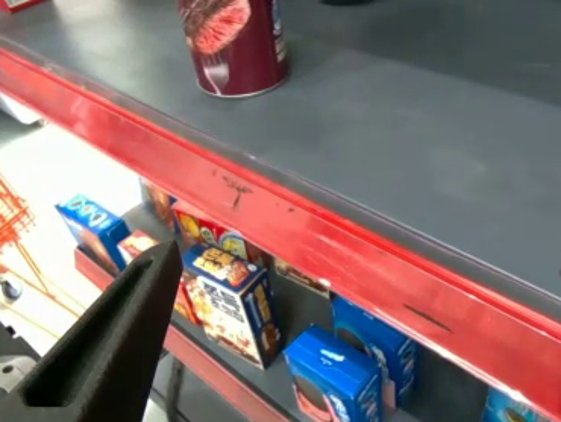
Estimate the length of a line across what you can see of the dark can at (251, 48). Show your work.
Actual size ≈ 6.5 cm
Edge pixels: (190, 48), (285, 48)
Apparent size = 285 − 190 = 95 px
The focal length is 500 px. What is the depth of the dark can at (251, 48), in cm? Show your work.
Depth = focal length × actual size / apparent size = 500 × 6.5 / 95 = 34.2 cm
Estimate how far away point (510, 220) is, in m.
0.24
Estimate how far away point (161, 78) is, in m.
0.38
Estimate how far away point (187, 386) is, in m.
1.02
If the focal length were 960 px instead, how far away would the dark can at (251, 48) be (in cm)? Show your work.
Depth = focal length × actual size / apparent size = 960 × 6.5 / 95 = 65.7 cm
